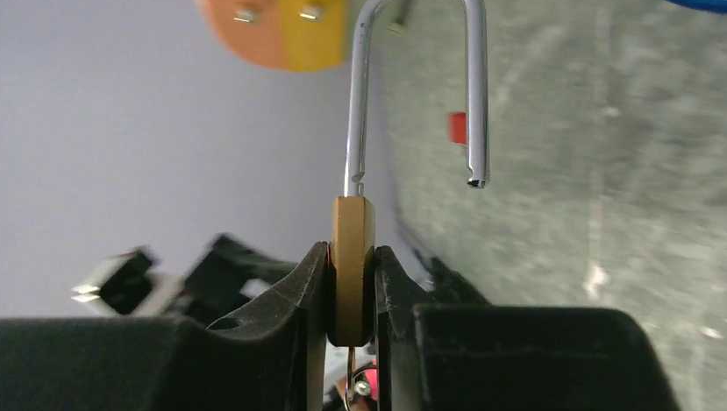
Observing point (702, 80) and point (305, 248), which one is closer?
point (702, 80)

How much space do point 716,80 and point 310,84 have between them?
61.1 centimetres

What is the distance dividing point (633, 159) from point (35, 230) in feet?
2.812

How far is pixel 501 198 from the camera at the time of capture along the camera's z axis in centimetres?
39.9

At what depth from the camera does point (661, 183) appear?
0.219m

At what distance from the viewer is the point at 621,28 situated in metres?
0.220

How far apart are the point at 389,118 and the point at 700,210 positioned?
0.560 metres

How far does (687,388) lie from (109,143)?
0.795 meters

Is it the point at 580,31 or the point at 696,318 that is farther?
the point at 580,31

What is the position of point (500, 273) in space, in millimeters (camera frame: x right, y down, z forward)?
(161, 80, 442)

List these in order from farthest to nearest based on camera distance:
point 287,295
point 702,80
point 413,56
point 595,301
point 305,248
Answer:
1. point 305,248
2. point 413,56
3. point 595,301
4. point 702,80
5. point 287,295

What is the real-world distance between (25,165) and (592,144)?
0.806 m

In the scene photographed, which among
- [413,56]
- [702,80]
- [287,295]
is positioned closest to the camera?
[287,295]

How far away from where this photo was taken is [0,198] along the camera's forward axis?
0.637m

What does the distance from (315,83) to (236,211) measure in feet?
0.939

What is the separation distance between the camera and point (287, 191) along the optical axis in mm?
752

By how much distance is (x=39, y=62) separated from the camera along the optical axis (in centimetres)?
59.6

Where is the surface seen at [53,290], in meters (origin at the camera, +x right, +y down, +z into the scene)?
(-0.565, 0.155, 0.701)

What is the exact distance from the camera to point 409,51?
546 millimetres

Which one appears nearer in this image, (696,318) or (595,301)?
(696,318)

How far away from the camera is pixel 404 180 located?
721mm

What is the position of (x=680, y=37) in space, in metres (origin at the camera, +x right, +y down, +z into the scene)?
(0.164, -0.087, 0.190)

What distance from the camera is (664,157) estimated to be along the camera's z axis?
0.699ft
